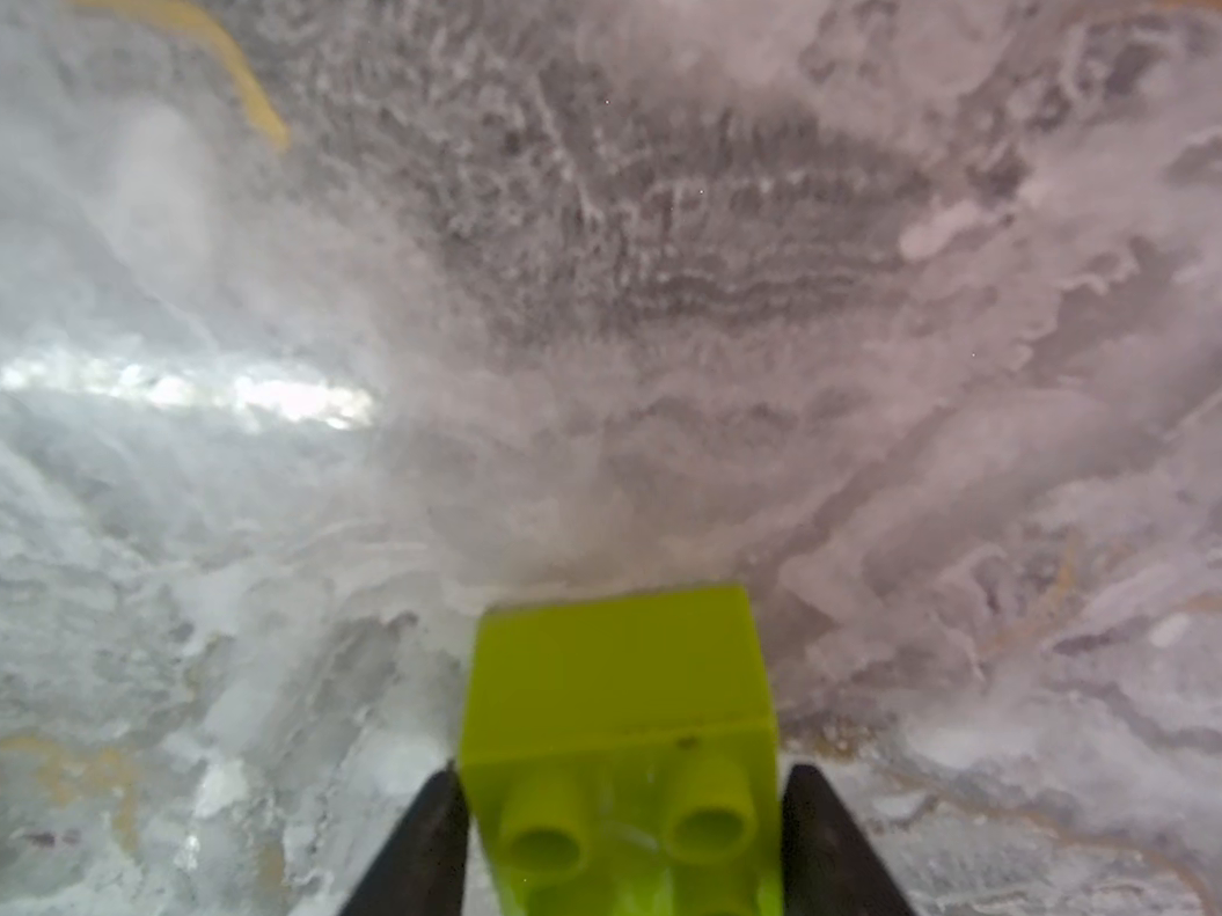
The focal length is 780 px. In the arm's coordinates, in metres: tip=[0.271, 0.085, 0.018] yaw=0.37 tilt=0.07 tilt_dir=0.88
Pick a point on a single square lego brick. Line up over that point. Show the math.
Single square lego brick: pixel (620, 689)
Spot straight below the gripper: (618, 814)
Error right in the picture ≈ 0.000 m
Error up in the picture ≈ 0.022 m
Picture right, in the arm's axes = (cos(yaw), sin(yaw)) = (cos(0.37), sin(0.37)) = (0.932, 0.362)
Picture up, in the arm's axes = (-sin(yaw), cos(yaw)) = (-0.362, 0.932)
Move = error right * picture right + error up * picture up = 0.000 * (0.932, 0.362) + 0.022 * (-0.362, 0.932) = (-0.008, 0.021) m
Goal = tip + move = (0.271, 0.085) + (-0.008, 0.021) = (0.263, 0.106) m
Length of the move = sqrt((-0.008)^2 + 0.021^2) = 0.022 m
Lined up already (within 0.02 m)? 0.022 >= 0.02, so no
